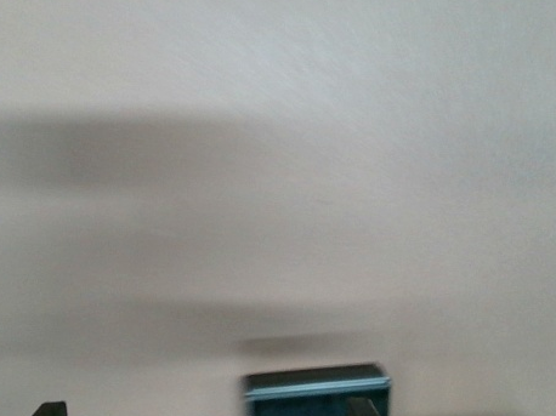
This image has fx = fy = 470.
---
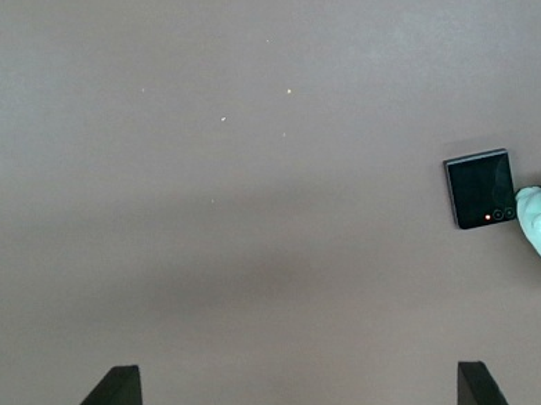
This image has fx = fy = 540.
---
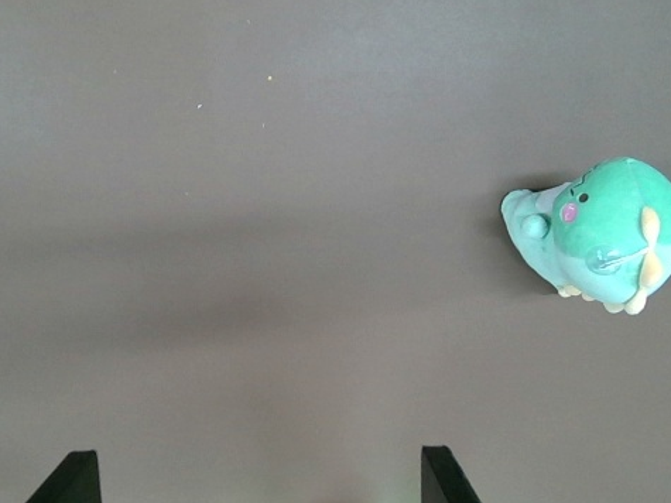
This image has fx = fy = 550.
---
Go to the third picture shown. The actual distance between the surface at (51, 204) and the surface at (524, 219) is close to 51 cm.
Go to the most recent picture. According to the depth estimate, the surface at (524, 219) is 54 cm from the camera.
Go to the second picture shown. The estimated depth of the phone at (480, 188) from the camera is 59 cm.
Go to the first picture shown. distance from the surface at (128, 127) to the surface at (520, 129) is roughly 18 cm
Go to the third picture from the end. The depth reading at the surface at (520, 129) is 23 cm.
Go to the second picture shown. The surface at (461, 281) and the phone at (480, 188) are 11 cm apart.
